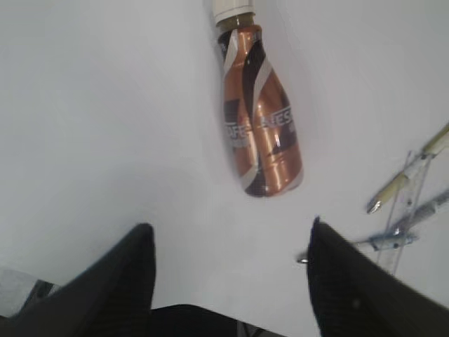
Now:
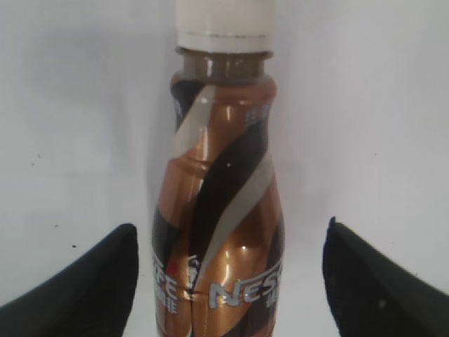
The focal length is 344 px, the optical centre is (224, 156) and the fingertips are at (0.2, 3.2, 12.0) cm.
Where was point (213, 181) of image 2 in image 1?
[247, 69]
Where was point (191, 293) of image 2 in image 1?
[251, 129]
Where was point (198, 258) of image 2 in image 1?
[250, 108]
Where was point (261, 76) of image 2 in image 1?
[253, 23]
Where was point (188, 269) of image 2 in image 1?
[247, 117]
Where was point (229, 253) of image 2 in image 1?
[263, 102]
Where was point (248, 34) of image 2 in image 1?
[242, 5]
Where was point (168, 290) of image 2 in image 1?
[241, 134]
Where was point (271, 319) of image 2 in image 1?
[296, 142]
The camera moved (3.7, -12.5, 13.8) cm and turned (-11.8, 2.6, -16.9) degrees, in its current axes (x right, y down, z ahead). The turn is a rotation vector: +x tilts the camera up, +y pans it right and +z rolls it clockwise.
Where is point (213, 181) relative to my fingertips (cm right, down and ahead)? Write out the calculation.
Match in image 1: (247, 69)
Lens distortion: small
Without the rotation = (247, 69) rotated by (11.8, -2.6, 16.9) degrees = (270, -1)
Shift in y = -1 - 181 = -182 px
Pixels from centre = -1 - 156 = -157 px
Depth = (focal length × move down - pixels from centre × move ahead) / shift = (344 × (-12.5) - (-157) × 13.8) / (-182) = (-4300 - (-2166.6)) / (-182) = -2133.4 / (-182) = 11.7 cm
Right of the camera = (x - centre x) × depth / focal length = (213 - 224) × 11.7 / 344 = -0.4 cm
Down from the camera = (y - centre y) × depth / focal length = (181 - 156) × 11.7 / 344 = 0.9 cm
From the fingertips = (right, down, depth) - fingertips = (-0.4, 0.9, 11.7) - (0.2, 3.2, 12.0) = (-0.6, -2.3, -0.3) cm
Between the fingers? no
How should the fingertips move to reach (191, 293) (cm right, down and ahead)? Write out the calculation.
Match in image 1: (251, 129)
Lens distortion: small
Without the rotation = (251, 129) rotated by (11.8, -2.6, 16.9) degrees = (254, 64)
Shift in y = 64 - 293 = -229 px
Pixels from centre = 64 - 156 = -92 px
Depth = (focal length × move down - pixels from centre × move ahead) / shift = (344 × (-12.5) - (-92) × 13.8) / (-229) = (-4300 - (-1269.6)) / (-229) = -3030.4 / (-229) = 13.2 cm
Right of the camera = (x - centre x) × depth / focal length = (191 - 224) × 13.2 / 344 = -1.3 cm
Down from the camera = (y - centre y) × depth / focal length = (293 - 156) × 13.2 / 344 = 5.3 cm
From the fingertips = (right, down, depth) - fingertips = (-1.3, 5.3, 13.2) - (0.2, 3.2, 12.0) = (-1.5, 2.1, 1.2) cm
Between the fingers? no
